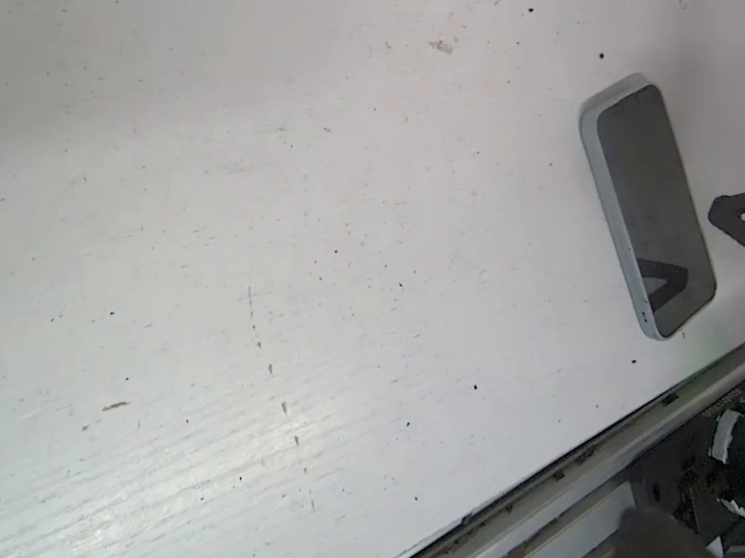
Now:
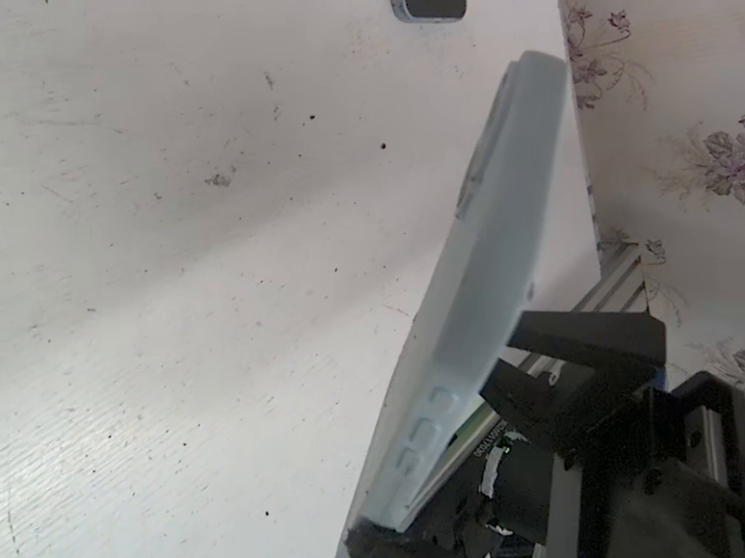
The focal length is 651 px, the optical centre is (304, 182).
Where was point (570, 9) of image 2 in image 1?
out of view
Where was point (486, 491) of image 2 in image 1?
[718, 456]
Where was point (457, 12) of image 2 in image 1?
out of view
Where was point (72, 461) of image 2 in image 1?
[303, 262]
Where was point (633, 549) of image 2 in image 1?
on the gripper
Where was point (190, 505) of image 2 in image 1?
[402, 347]
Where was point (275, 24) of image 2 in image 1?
out of view
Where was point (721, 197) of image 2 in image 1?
out of view
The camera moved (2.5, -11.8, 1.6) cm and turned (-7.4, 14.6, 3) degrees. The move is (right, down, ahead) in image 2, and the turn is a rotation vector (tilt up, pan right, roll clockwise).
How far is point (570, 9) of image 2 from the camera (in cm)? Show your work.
In image 1: out of view, so can't triangulate
Depth by eye ≈ 67.9 cm
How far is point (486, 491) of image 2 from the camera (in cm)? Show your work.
In image 1: (718, 456)
Lens distortion: small, but non-square pixels can throw off triangulation
Depth by eye ≈ 48.1 cm
